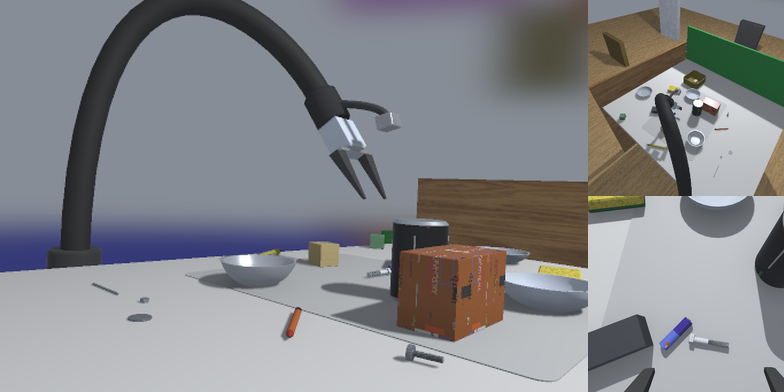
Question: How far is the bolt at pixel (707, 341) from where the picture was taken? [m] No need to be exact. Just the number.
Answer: 0.23

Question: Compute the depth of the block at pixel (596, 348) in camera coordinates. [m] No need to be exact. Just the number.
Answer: 0.22

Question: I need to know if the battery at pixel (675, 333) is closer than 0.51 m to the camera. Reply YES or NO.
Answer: YES

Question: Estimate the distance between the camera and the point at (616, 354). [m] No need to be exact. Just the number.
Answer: 0.22

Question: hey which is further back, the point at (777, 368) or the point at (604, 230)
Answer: point at (604, 230)

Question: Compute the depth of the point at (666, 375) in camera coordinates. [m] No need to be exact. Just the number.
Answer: 0.23

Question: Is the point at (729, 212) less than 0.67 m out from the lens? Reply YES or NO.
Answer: YES

